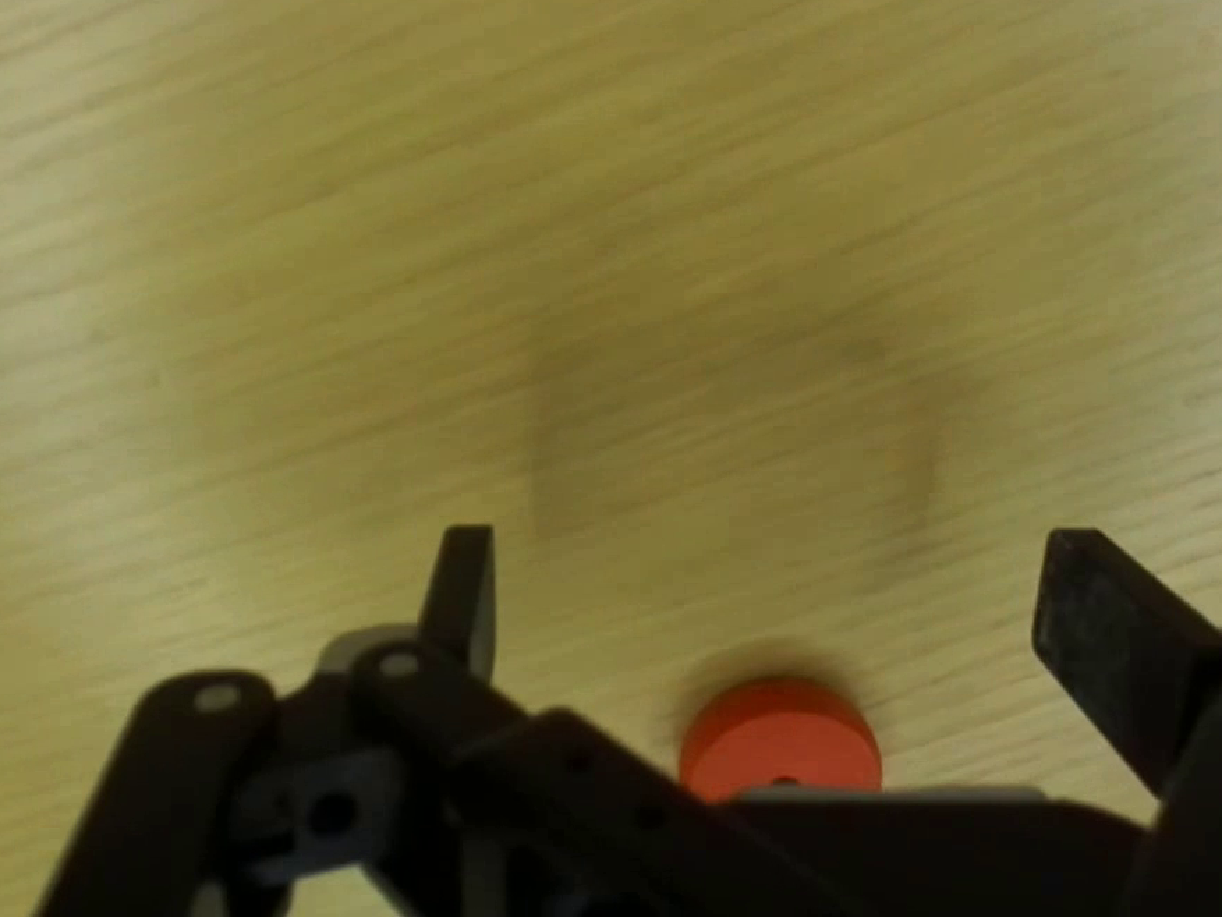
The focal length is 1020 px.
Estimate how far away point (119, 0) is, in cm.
14.7
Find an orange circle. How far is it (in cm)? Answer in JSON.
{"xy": [779, 733], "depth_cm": 18.2}
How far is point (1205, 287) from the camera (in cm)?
16.3
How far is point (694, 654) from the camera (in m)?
0.187
